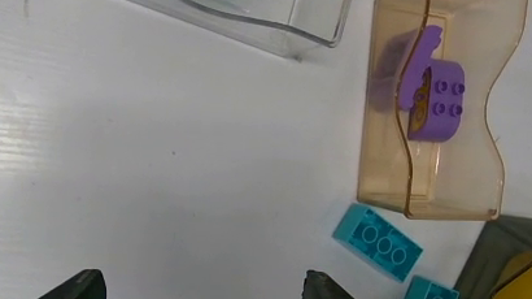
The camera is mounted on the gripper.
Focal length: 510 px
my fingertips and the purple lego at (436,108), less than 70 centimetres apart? yes
